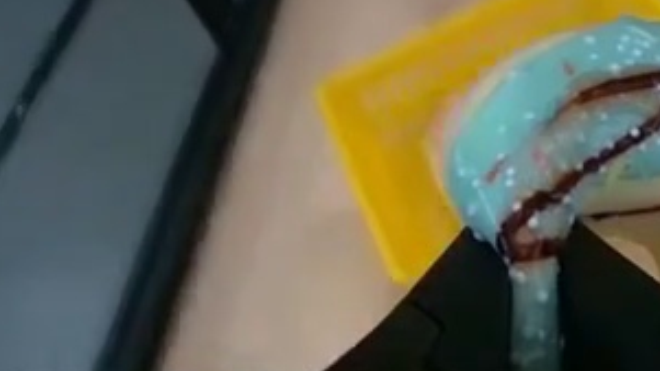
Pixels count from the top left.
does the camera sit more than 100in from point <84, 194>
no
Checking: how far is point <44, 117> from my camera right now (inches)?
73.2
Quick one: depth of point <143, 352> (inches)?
13.2
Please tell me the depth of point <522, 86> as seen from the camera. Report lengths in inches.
3.7
